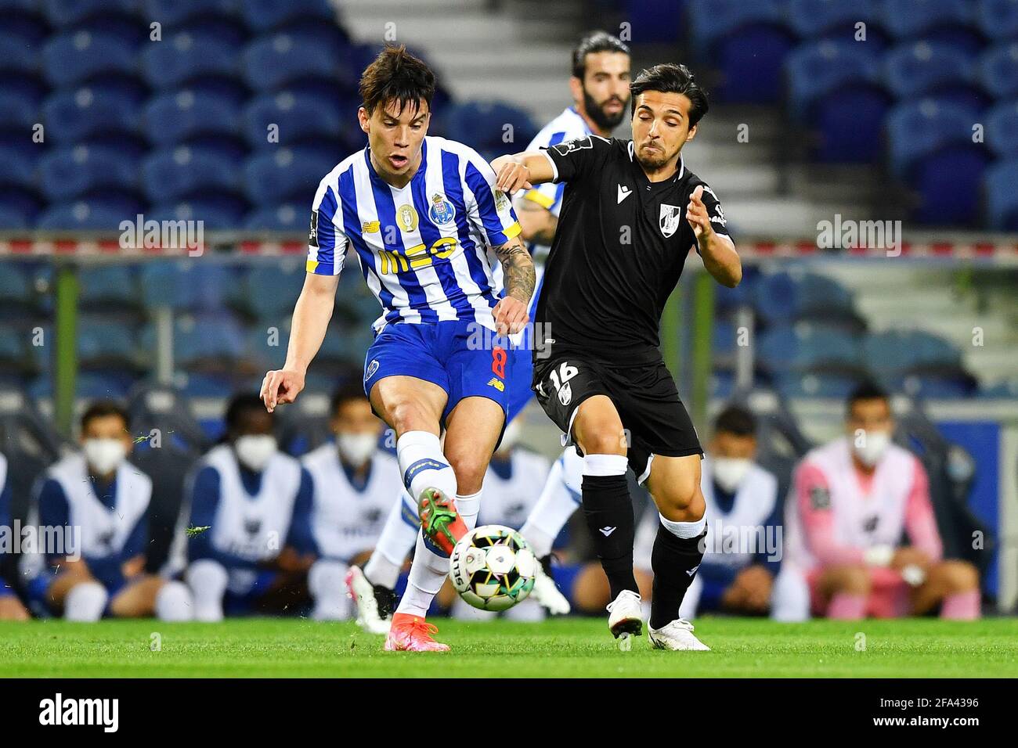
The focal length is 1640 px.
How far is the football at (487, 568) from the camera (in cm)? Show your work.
Edges: (449, 568), (536, 568)
Physical span ≈ 27.0 cm
Span in the image = 536 - 449 = 87 px
Depth = focal length · physical span / span in the image = 1640 · 27.0 / 87 = 509.0 cm
